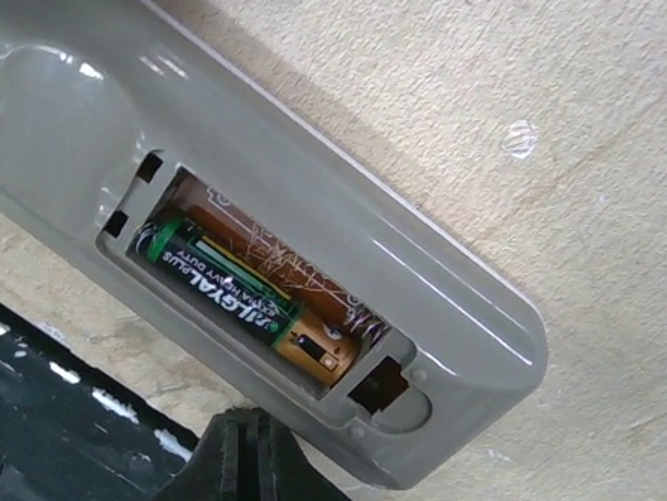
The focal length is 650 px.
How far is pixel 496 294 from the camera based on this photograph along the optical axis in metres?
0.118

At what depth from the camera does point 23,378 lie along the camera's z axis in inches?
6.08

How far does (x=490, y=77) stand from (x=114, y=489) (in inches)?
5.21

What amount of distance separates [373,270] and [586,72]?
0.047 metres

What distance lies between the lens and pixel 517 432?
0.139 m

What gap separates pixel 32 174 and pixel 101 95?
0.066 feet

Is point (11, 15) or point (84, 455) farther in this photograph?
point (84, 455)

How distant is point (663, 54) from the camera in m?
0.110

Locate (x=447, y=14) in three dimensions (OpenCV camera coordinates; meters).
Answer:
(0.018, -0.039, 0.113)

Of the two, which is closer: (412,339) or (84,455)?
(412,339)

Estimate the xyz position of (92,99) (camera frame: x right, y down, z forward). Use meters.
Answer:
(-0.040, -0.025, 0.106)

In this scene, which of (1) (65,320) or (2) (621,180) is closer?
(2) (621,180)

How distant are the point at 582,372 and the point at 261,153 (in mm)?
76

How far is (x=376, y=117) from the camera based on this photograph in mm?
121

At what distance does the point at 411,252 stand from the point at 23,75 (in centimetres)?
7.1

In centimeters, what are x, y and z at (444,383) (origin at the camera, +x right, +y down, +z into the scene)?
(1.9, 2.3, 11.4)

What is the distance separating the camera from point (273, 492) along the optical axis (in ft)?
0.293

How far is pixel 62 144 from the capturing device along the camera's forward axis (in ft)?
0.356

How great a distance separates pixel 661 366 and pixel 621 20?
6.3cm

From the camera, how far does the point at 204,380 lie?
0.148 meters

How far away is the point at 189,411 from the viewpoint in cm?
15.2
